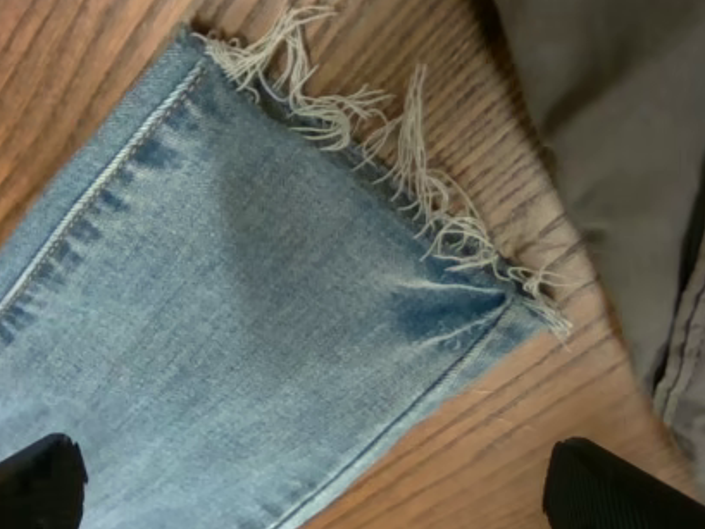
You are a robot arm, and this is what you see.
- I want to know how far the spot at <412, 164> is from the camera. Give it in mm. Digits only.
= 142
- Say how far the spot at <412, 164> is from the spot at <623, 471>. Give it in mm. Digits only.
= 85
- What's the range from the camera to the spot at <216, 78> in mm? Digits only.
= 131
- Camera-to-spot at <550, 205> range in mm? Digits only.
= 148
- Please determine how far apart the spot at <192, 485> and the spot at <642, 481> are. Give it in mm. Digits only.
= 195
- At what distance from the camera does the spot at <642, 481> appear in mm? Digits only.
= 76
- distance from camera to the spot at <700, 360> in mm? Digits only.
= 145
